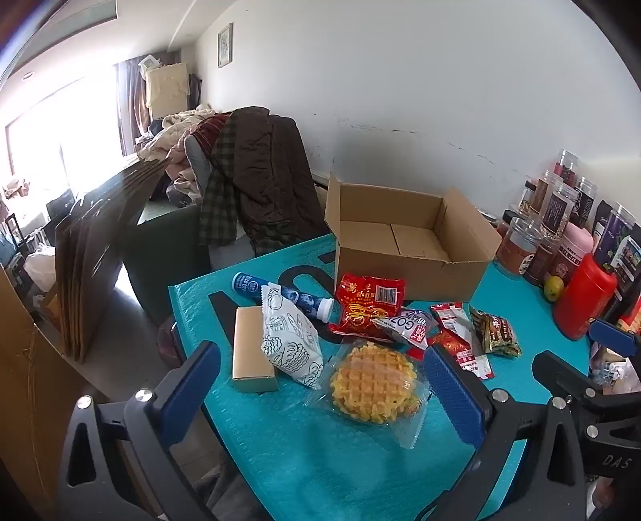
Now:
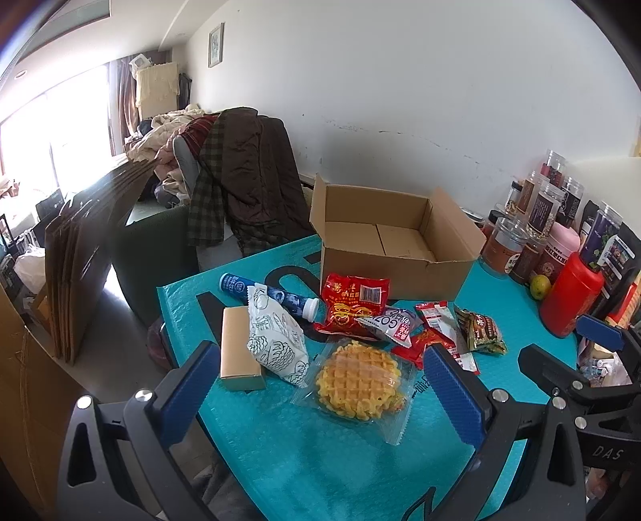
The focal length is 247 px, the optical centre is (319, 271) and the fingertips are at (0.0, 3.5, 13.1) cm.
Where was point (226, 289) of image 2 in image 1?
[239, 289]
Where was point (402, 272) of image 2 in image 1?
[417, 272]
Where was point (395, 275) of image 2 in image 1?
[410, 275]
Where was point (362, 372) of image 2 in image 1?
[377, 375]
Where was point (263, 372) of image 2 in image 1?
[276, 374]
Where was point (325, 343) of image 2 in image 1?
[340, 344]
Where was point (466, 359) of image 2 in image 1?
[481, 362]
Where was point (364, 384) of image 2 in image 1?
[379, 386]
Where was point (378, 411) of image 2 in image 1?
[393, 414]
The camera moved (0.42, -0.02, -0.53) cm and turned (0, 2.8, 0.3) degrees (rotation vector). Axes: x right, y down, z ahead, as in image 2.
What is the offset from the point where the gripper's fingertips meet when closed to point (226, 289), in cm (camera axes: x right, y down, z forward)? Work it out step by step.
Same point in image 1: (239, 289)
Lens distortion: small
With the camera's turn undone = (239, 289) rotated by (0, -2.8, -0.3) degrees = (226, 290)
Parallax in y = 290 − 289 = 1 px, too small to triangulate
Estimated depth ≈ 34.2 cm
Right of the camera ≈ -13.6 cm
Down from the camera ≈ 2.7 cm
Offset = (right, down, depth) − fingertips = (-13.6, 2.7, 34.2) − (0.0, 3.5, 13.1) = (-13.6, -0.8, 21.1) cm
Is that point where the fingertips would close? no
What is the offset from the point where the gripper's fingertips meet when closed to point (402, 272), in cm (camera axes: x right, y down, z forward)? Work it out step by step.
Same point in image 1: (417, 272)
Lens distortion: small
With the camera's turn undone = (417, 272) rotated by (0, -2.8, -0.3) degrees = (403, 272)
Parallax in x = 403 − 402 = 1 px, too small to triangulate
Estimated depth ≈ 33.4 cm
Right of the camera ≈ 11.6 cm
Down from the camera ≈ 0.2 cm
Offset = (right, down, depth) − fingertips = (11.6, 0.2, 33.4) − (0.0, 3.5, 13.1) = (11.6, -3.3, 20.3) cm
Is that point where the fingertips would close? no
